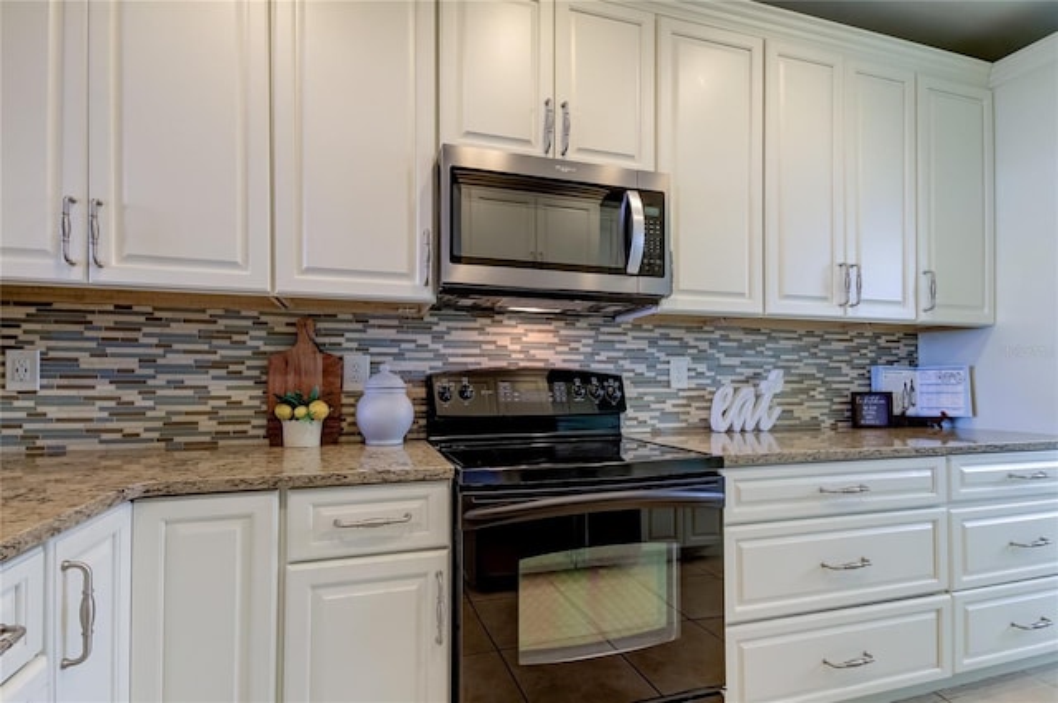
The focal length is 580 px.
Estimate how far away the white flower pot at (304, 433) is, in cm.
179.9
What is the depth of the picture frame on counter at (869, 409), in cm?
259.4
